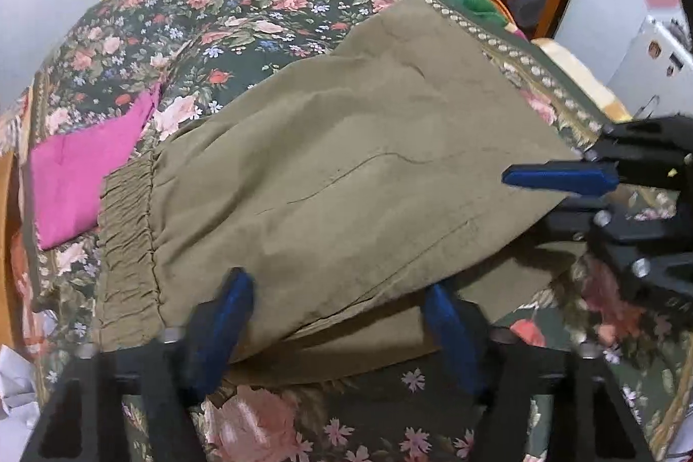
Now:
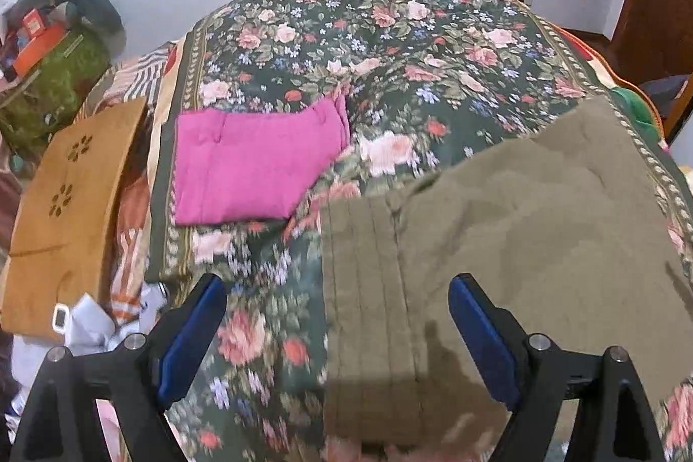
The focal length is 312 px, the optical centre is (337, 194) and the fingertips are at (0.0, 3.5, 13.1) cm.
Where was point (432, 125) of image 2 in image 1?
[213, 76]
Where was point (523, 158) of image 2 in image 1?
[312, 75]
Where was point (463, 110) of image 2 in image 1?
[247, 52]
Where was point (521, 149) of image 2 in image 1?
[309, 67]
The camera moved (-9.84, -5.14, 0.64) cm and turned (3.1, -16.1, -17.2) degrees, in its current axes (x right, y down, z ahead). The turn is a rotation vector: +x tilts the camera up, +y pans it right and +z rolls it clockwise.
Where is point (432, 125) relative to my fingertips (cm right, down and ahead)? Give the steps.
Same point in image 1: (213, 76)
Lens distortion: too large to triangulate
Estimated depth ~ 29.6 cm
Right of the camera ~ 9.4 cm
Down from the camera ~ -6.8 cm
Offset = (right, down, depth) - fingertips = (9.4, -6.8, 29.6) - (0.0, 3.5, 13.1) = (9.4, -10.3, 16.5) cm
If I closed now, would that point be between the fingertips? no
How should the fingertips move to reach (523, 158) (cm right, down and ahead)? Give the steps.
Same point in image 1: (312, 75)
Lens distortion: too large to triangulate
Estimated depth ~ 27.1 cm
Right of the camera ~ 18.6 cm
Down from the camera ~ -3.6 cm
Offset = (right, down, depth) - fingertips = (18.6, -3.6, 27.1) - (0.0, 3.5, 13.1) = (18.6, -7.1, 14.0) cm
If I closed now, would that point be between the fingertips? no
